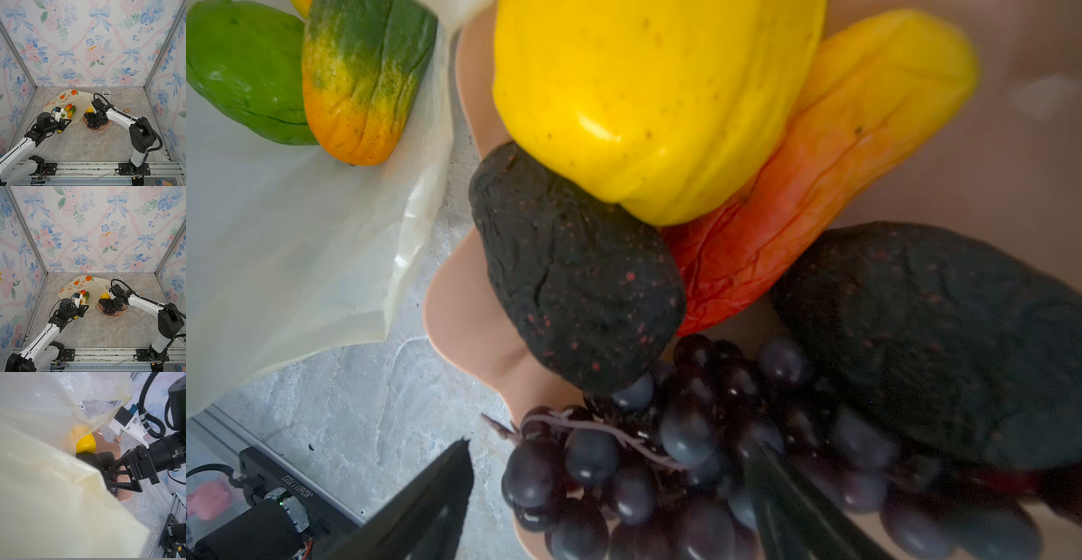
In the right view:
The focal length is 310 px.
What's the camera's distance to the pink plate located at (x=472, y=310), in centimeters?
13.6 cm
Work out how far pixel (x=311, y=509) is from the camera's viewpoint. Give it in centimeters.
32.7 cm
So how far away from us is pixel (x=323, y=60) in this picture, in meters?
0.162 m
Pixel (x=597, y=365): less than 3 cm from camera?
no
